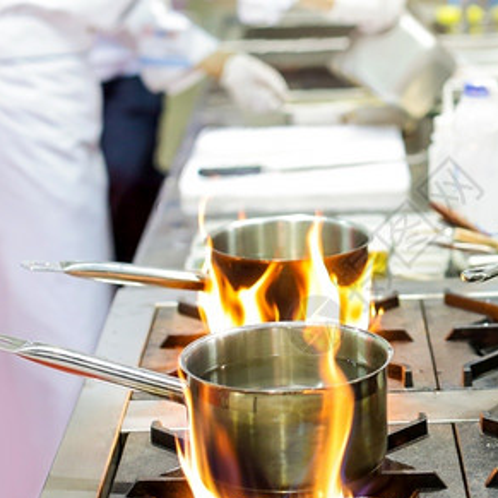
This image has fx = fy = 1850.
larger camera distance the white squeeze bottle at pixel x=480, y=158 or the metal pot handle at pixel x=89, y=367:
white squeeze bottle
larger camera distance the spot at pixel x=442, y=312 or the spot at pixel x=199, y=416:
spot at pixel x=442, y=312
estimated depth of the spot at pixel x=40, y=283 (m):
3.10
d(the spot at pixel x=40, y=283, the metal pot handle at pixel x=89, y=367) (m):
1.35
the spot at pixel x=242, y=148 distance from lens (m):
3.01
direct distance the spot at pixel x=442, y=312–the white squeeze bottle at pixel x=480, y=158 (m):
0.29
